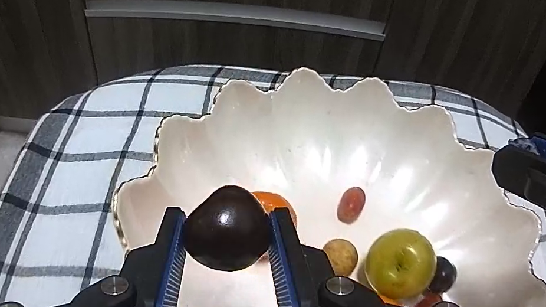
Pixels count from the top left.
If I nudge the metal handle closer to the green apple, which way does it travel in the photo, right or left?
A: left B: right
B
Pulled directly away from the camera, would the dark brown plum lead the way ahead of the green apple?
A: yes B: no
B
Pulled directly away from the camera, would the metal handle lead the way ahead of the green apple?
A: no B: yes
B
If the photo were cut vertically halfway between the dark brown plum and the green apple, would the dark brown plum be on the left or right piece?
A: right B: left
B
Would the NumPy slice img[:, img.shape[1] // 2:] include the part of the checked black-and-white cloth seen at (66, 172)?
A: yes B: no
B
